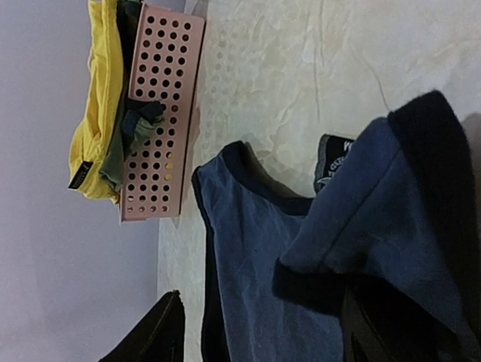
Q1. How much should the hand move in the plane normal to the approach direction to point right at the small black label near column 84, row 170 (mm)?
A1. 192 mm left and 69 mm down.

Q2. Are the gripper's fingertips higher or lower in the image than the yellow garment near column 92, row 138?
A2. Lower.

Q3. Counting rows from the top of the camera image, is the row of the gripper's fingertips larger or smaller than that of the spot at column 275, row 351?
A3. Smaller.

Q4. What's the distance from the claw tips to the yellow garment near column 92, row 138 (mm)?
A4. Roughly 317 mm.

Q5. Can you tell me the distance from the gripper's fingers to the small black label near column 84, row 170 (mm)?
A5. Roughly 291 mm.

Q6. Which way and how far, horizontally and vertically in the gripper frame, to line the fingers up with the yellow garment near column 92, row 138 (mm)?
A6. 195 mm left and 47 mm down.

